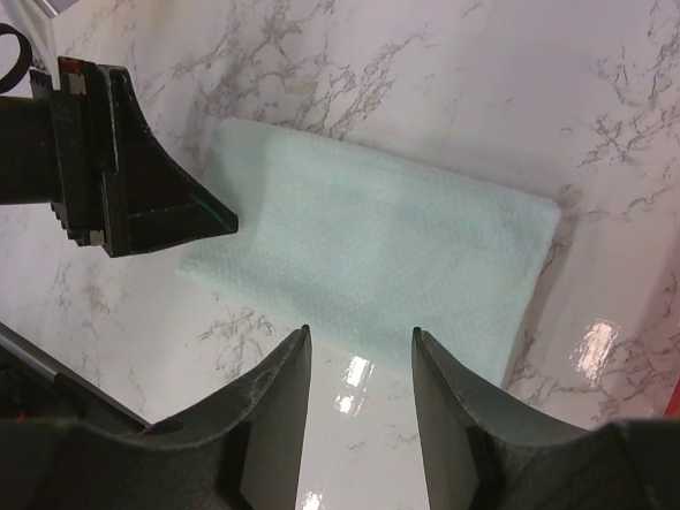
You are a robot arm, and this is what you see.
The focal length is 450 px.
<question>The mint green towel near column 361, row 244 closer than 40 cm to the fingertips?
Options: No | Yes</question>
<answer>Yes</answer>
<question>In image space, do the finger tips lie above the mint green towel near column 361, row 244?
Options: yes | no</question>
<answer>no</answer>
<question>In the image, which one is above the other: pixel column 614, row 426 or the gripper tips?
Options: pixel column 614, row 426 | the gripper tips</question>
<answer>the gripper tips</answer>
